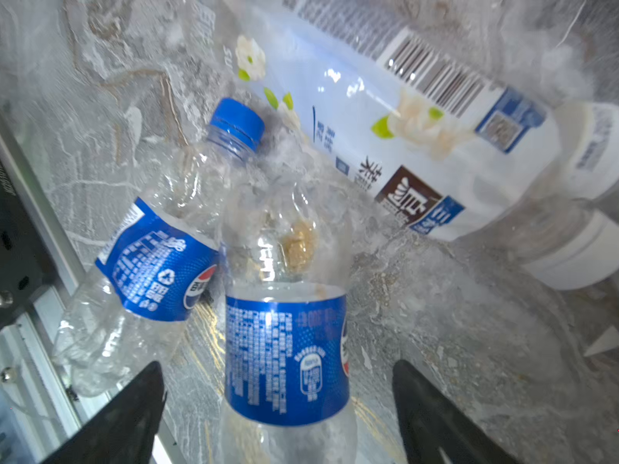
front-most of the surface at column 348, row 161, the surface at column 159, row 69 = surface at column 348, row 161
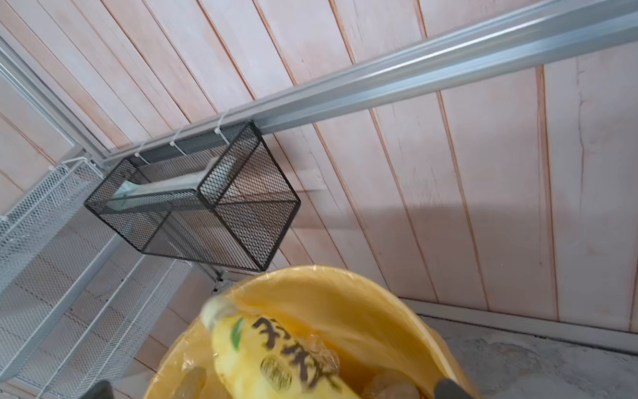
front-most of the surface at column 449, row 296, the surface at column 401, row 169 = surface at column 401, row 169
